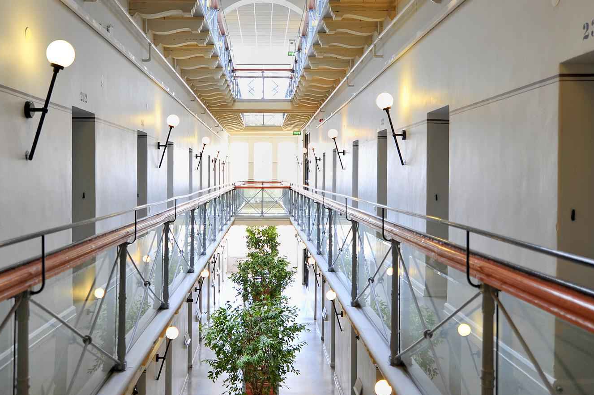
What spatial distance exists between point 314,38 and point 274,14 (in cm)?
706

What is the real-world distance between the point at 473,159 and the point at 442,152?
1.15m

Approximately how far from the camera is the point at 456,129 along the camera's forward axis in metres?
4.61

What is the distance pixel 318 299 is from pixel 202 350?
2.88 m

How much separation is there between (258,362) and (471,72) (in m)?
3.28

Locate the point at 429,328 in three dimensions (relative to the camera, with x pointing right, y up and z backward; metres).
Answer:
(0.61, -0.60, -2.55)

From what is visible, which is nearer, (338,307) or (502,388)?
(502,388)

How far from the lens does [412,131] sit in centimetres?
591

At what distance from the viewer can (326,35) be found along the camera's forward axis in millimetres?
7963

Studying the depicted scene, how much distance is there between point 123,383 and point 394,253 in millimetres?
1673

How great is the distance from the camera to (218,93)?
42.8 feet

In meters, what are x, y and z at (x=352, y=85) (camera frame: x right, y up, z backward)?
(0.98, 2.01, -9.70)

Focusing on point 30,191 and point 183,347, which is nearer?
point 30,191

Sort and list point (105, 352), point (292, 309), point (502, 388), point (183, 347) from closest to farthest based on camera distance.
1. point (502, 388)
2. point (105, 352)
3. point (292, 309)
4. point (183, 347)

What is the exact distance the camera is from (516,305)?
168cm

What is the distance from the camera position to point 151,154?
7776 mm

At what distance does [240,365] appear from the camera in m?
5.23

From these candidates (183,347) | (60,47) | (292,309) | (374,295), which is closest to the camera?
(60,47)

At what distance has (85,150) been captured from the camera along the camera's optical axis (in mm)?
5155

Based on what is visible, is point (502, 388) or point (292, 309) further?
point (292, 309)

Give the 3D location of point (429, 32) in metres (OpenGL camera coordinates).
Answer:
(1.26, 1.58, -5.24)

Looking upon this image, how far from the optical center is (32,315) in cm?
179

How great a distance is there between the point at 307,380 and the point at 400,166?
3.81 m
